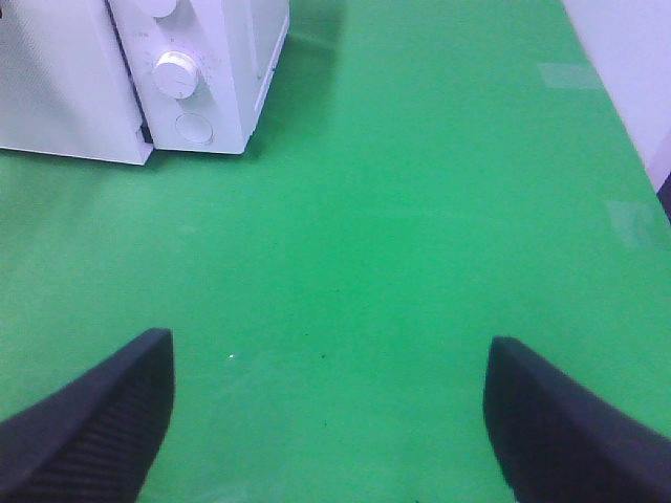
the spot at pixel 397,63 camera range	26 in
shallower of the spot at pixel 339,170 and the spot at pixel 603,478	the spot at pixel 603,478
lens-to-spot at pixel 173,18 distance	17 in
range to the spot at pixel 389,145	22 in
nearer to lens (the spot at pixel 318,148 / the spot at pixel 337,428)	the spot at pixel 337,428
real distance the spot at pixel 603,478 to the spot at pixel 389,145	19 in
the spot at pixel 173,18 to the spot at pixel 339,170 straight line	8 in
